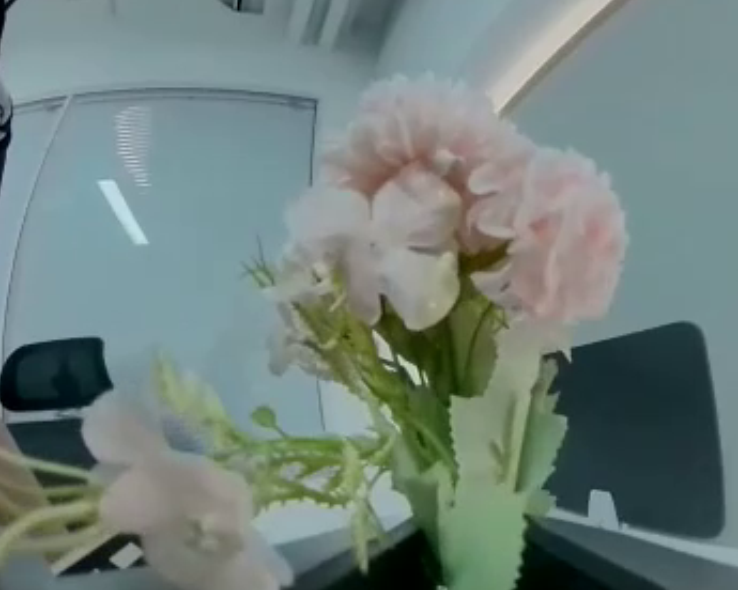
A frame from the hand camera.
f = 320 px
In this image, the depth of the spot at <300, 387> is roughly 1.104m.
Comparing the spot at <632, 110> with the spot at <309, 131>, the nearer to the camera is the spot at <632, 110>.
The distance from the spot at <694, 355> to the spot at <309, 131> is 1.584m.
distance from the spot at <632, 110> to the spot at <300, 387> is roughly 1.157m
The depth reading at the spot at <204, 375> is 1.051m.
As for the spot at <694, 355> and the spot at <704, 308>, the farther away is the spot at <704, 308>.
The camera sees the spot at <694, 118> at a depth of 0.308m.
